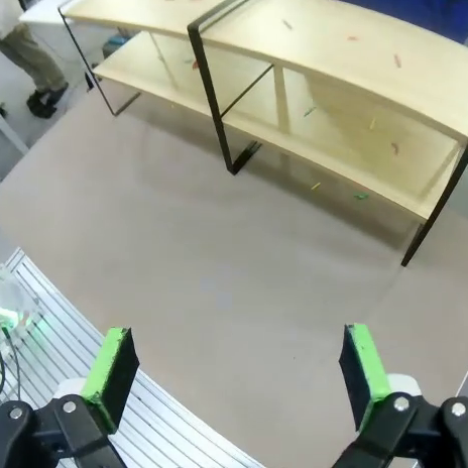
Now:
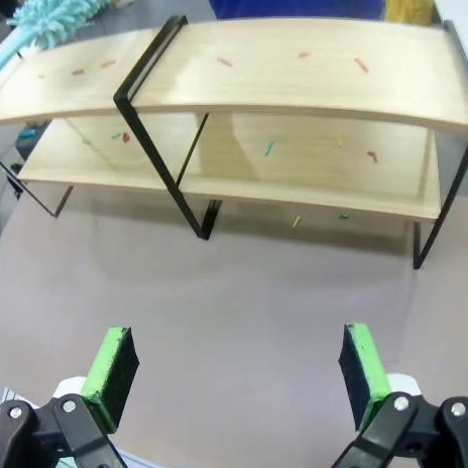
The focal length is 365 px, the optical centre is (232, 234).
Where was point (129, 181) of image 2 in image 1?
[184, 101]
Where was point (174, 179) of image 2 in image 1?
[221, 110]
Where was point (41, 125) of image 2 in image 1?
[131, 36]
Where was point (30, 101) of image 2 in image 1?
[123, 10]
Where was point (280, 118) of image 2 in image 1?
[330, 91]
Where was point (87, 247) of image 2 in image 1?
[132, 148]
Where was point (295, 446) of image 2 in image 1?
[235, 373]
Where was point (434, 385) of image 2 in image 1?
hidden
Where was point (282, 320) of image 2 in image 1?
[270, 262]
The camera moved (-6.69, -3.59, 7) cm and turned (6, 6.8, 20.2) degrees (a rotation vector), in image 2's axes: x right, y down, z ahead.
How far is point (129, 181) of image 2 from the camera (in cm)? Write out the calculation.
Same point in image 1: (184, 101)
Lens distortion: too large to triangulate
Depth by eye ≈ 60.5 cm
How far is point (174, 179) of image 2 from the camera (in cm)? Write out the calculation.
Same point in image 1: (221, 110)
Lens distortion: too large to triangulate
Depth by eye ≈ 58.2 cm
